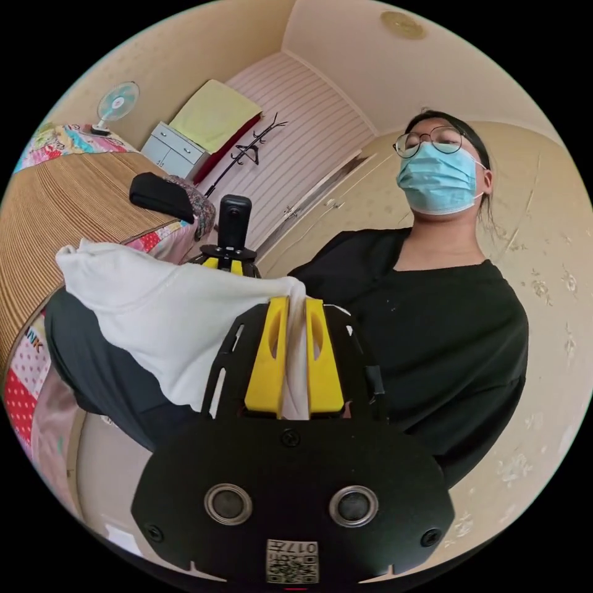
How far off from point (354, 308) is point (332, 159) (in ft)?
11.868

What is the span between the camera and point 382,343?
26.6cm

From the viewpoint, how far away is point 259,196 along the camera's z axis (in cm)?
287.2

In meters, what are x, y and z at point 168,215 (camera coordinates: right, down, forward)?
(-0.848, -0.566, 0.847)

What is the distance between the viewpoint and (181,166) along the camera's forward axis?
1827 mm

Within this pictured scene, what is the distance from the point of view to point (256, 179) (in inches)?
105.10

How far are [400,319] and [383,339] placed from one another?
45 millimetres

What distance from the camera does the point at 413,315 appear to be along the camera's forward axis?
0.257 meters

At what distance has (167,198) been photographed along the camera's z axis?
803 mm

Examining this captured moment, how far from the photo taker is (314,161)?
2614 millimetres

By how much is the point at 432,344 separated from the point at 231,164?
359.3 cm

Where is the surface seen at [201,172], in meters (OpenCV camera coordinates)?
(-1.696, -2.238, 2.199)

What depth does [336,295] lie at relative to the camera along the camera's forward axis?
0.350 meters

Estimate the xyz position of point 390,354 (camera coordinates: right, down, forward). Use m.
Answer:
(0.146, 0.083, 0.252)

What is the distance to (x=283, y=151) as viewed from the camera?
95.57 inches
